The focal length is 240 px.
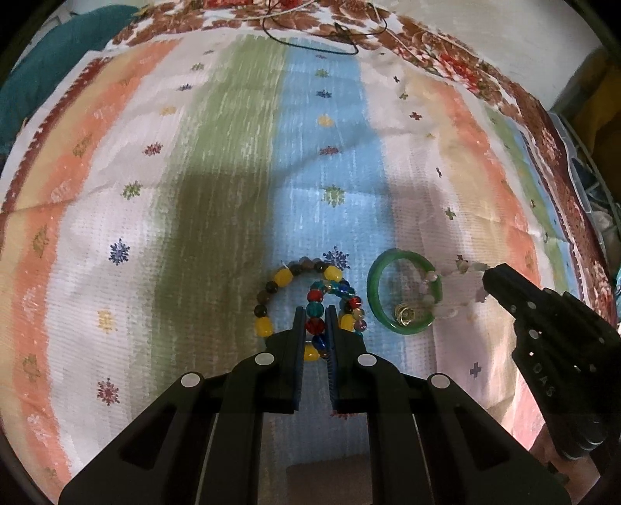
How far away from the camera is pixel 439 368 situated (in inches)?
7.01

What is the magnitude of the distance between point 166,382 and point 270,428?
0.266 ft

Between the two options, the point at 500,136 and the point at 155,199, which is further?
the point at 500,136

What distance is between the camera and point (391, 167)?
0.235m

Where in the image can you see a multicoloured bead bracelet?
(315,309)

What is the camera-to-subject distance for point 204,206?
182 millimetres

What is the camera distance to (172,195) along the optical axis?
17.7 cm

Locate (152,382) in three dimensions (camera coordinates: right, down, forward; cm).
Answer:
(-11.6, 9.0, 12.4)

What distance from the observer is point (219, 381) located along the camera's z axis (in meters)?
0.069

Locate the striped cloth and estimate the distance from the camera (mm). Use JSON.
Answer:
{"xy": [217, 163], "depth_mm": 197}

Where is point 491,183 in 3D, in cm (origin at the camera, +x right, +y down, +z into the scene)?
(28.1, -11.7, 29.2)

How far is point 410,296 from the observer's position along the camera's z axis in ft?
0.641

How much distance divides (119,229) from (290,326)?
0.168 m

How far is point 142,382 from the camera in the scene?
12.2 centimetres

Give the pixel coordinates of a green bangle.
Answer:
(374, 299)

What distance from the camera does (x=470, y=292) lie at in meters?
0.210

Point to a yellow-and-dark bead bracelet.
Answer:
[283,278]

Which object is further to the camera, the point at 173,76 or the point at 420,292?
the point at 173,76

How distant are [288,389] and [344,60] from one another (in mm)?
463

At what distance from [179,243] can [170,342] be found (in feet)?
0.251

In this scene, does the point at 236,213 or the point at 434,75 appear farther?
the point at 434,75
